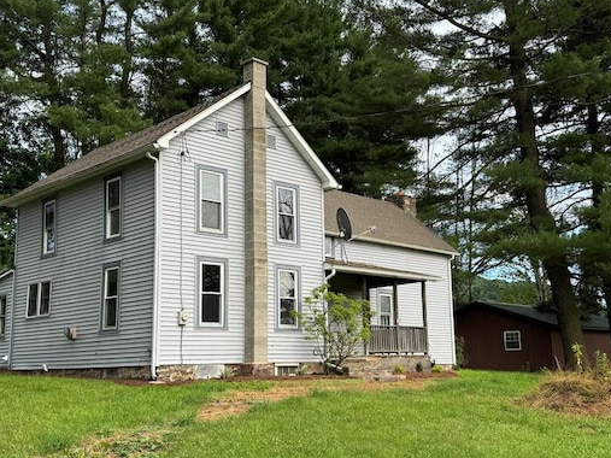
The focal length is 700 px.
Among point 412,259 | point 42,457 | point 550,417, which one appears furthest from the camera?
point 412,259

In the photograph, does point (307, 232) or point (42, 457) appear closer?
point (42, 457)

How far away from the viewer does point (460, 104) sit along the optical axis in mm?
24291

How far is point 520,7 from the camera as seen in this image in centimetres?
2266

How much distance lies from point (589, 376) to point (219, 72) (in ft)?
73.7

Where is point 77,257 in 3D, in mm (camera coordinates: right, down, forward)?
(-5632, 701, 17257)

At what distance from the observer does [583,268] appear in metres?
22.9

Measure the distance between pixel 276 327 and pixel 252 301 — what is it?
1057 millimetres

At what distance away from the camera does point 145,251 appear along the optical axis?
1530 centimetres

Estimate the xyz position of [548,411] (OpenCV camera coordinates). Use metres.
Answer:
(3.82, 2.86, 10.89)

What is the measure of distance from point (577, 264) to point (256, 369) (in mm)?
12291

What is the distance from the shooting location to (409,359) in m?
19.4

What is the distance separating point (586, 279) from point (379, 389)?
13.1 metres

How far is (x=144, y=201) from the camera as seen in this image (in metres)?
15.6

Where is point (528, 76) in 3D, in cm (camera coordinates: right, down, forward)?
(779, -532, 2442)

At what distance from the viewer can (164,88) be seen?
33.2m

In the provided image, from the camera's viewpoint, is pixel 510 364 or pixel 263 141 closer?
pixel 263 141

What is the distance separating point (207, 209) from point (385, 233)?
7.92 meters

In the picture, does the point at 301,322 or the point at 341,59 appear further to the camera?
the point at 341,59

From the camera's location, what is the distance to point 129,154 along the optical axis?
15.6 m

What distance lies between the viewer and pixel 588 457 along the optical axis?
7.94 meters

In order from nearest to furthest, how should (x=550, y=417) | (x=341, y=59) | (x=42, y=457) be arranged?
(x=42, y=457)
(x=550, y=417)
(x=341, y=59)

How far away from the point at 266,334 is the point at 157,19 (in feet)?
73.6
